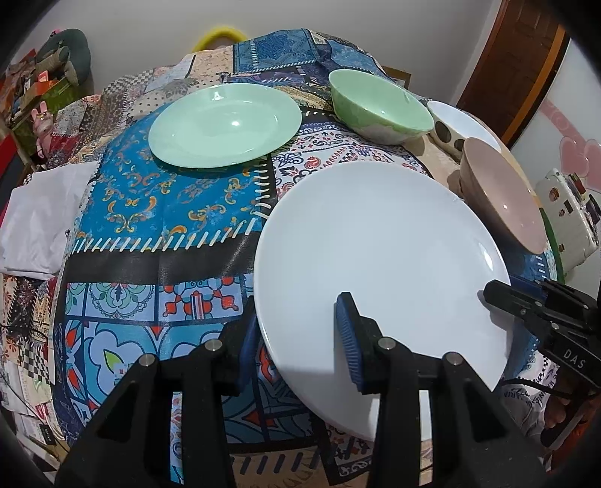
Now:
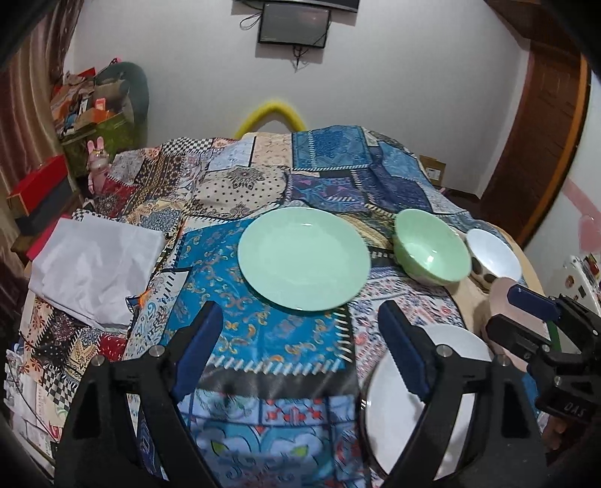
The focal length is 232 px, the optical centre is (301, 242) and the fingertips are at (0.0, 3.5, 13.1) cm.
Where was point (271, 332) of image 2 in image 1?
[174, 200]
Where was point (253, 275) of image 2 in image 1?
[160, 148]
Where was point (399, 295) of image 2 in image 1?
[340, 145]
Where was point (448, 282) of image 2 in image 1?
[405, 133]
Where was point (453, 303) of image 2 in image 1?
[418, 163]
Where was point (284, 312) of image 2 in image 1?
[192, 177]
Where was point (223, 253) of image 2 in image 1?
[135, 138]
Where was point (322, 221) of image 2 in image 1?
[246, 90]
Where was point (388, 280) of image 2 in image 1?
[326, 133]
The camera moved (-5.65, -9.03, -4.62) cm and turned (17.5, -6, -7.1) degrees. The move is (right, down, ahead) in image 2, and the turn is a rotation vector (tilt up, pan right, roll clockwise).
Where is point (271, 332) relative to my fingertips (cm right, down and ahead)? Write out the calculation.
Same point in image 1: (174, 200)
Lens distortion: too large to triangulate
Depth by eye ≈ 23.8 cm
Right of the camera ≈ -3.3 cm
Down from the camera ≈ 9.8 cm
From the fingertips = (right, down, depth) − fingertips = (-3.3, 9.8, 23.8) − (0.0, 3.5, 13.1) = (-3.3, 6.3, 10.7) cm
Between the fingers? no
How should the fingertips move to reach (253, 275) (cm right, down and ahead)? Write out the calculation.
Same point in image 1: (160, 148)
Lens distortion: too large to triangulate
Depth by eye ≈ 28.0 cm
Right of the camera ≈ -6.0 cm
Down from the camera ≈ 4.1 cm
From the fingertips = (right, down, depth) − fingertips = (-6.0, 4.1, 28.0) − (0.0, 3.5, 13.1) = (-6.0, 0.6, 14.9) cm
Between the fingers? no
